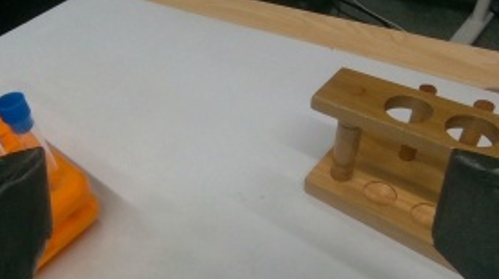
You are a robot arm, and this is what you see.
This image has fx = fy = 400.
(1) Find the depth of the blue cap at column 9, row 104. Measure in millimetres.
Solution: approx. 207 mm
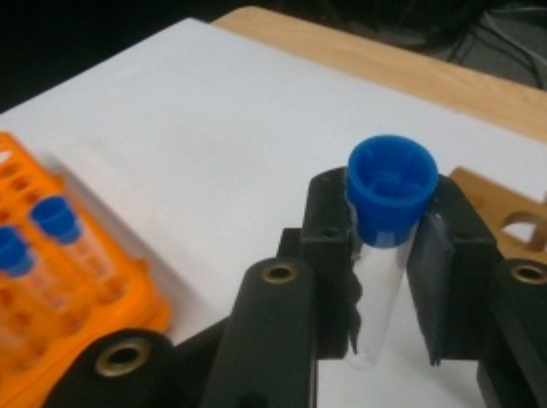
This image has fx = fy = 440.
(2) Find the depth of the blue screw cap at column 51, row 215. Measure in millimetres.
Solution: approx. 186 mm
